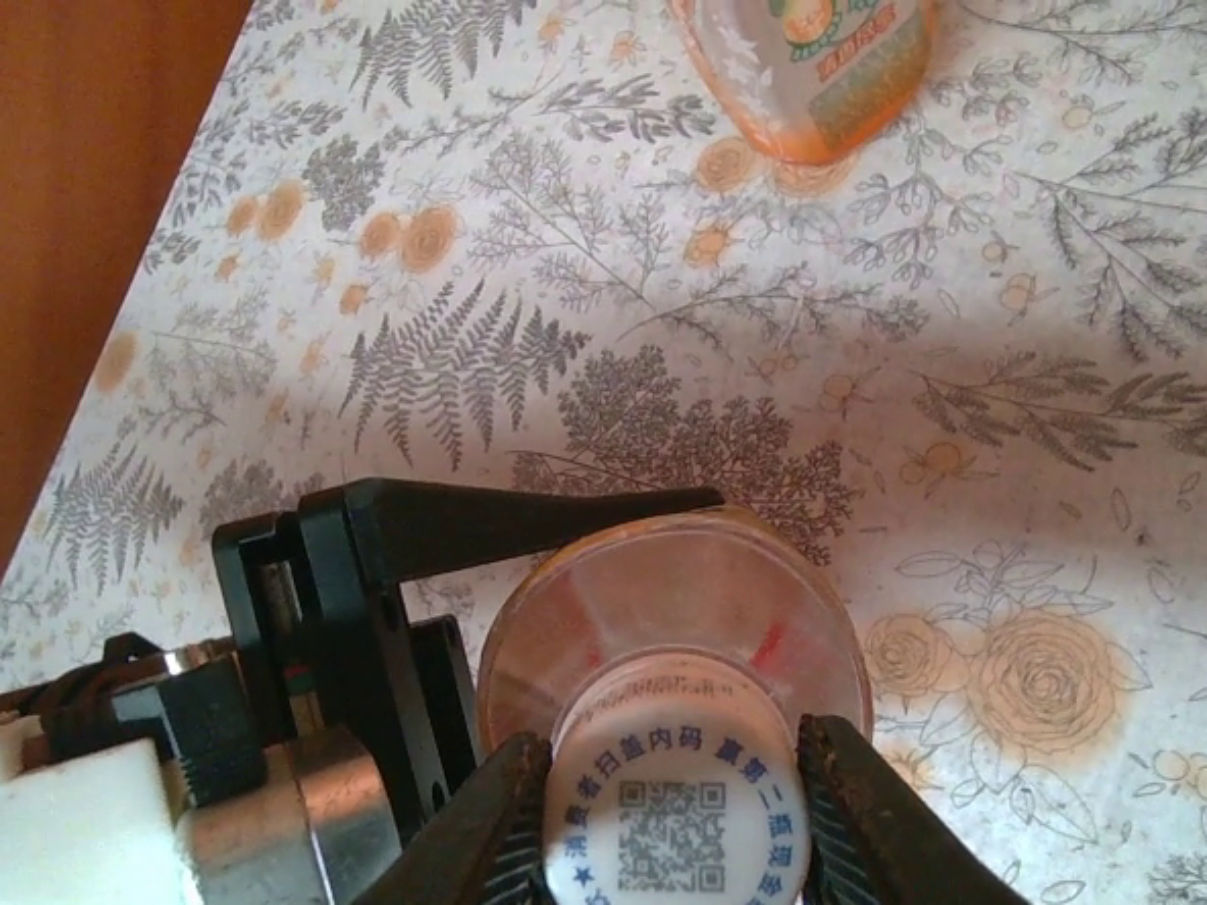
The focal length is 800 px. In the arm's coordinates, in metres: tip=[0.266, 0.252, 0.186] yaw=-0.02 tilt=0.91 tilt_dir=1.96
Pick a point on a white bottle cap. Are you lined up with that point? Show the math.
White bottle cap: pixel (673, 836)
Where the gripper would land if it went straight down: (672, 762)
Offset right in the picture: about 0.004 m
Offset up in the picture: about -0.008 m
Picture right, in the arm's axes = (cos(yaw), sin(yaw)) = (cos(-0.02), sin(-0.02)) = (1.000, -0.020)
Picture up, in the arm's axes = (-sin(yaw), cos(yaw)) = (0.020, 1.000)
Move = offset right * picture right + offset up * picture up = 0.004 * (1.000, -0.020) + (-0.008) * (0.020, 1.000) = (0.004, -0.008) m
Target = tip + move = (0.266, 0.252) + (0.004, -0.008) = (0.270, 0.244) m
Distance to move = sqrt(0.004^2 + (-0.008)^2) = 0.009 m
Lined up (within 0.02 m)? 0.009 < 0.02, so yes
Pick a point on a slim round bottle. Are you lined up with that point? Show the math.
Slim round bottle: pixel (673, 614)
Where the gripper would land if it went straight down: (672, 762)
Offset right in the picture: about -0.011 m
Offset up in the picture: about 0.023 m
Picture right, in the arm's axes = (cos(yaw), sin(yaw)) = (cos(-0.02), sin(-0.02)) = (1.000, -0.020)
Picture up, in the arm's axes = (-sin(yaw), cos(yaw)) = (0.020, 1.000)
Move = offset right * picture right + offset up * picture up = -0.011 * (1.000, -0.020) + 0.023 * (0.020, 1.000) = (-0.011, 0.023) m
Target = tip + move = (0.266, 0.252) + (-0.011, 0.023) = (0.255, 0.275) m
Distance to move = sqrt((-0.011)^2 + 0.023^2) = 0.025 m
Lined up (within 0.02 m)? 0.025 >= 0.02, so no
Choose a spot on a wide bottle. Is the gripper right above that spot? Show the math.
Wide bottle: pixel (806, 62)
Where the gripper would land if it went straight down: (672, 762)
Offset right in the picture: about -0.001 m
Offset up in the picture: about 0.218 m
Picture right, in the arm's axes = (cos(yaw), sin(yaw)) = (cos(-0.02), sin(-0.02)) = (1.000, -0.020)
Picture up, in the arm's axes = (-sin(yaw), cos(yaw)) = (0.020, 1.000)
Move = offset right * picture right + offset up * picture up = -0.001 * (1.000, -0.020) + 0.218 * (0.020, 1.000) = (0.003, 0.218) m
Target = tip + move = (0.266, 0.252) + (0.003, 0.218) = (0.269, 0.470) m
Distance to move = sqrt(0.003^2 + 0.218^2) = 0.218 m
Lined up (within 0.02 m)? 0.218 >= 0.02, so no
